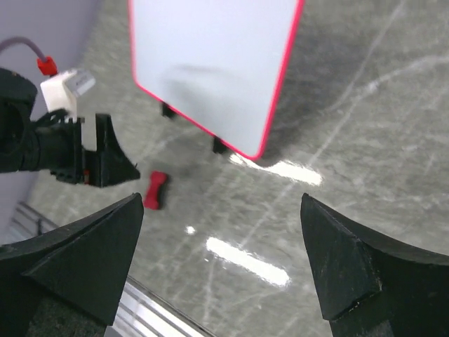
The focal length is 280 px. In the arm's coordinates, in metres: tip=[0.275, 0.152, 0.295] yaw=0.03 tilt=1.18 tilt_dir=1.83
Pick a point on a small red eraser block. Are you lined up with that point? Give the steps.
Small red eraser block: pixel (158, 178)
Spot straight below the gripper: (321, 223)
Gap right in the picture ≈ -0.285 m
Gap up in the picture ≈ 0.085 m
Picture right, in the arm's axes = (cos(yaw), sin(yaw)) = (cos(0.03), sin(0.03)) = (1.000, 0.030)
Picture up, in the arm's axes = (-sin(yaw), cos(yaw)) = (-0.030, 1.000)
Move = gap right * picture right + gap up * picture up = -0.285 * (1.000, 0.030) + 0.085 * (-0.030, 1.000) = (-0.288, 0.076) m
Target = tip + move = (0.275, 0.152) + (-0.288, 0.076) = (-0.013, 0.228) m
Length of the move = sqrt((-0.288)^2 + 0.076^2) = 0.298 m
Lined up (within 0.02 m)? 0.298 >= 0.02, so no
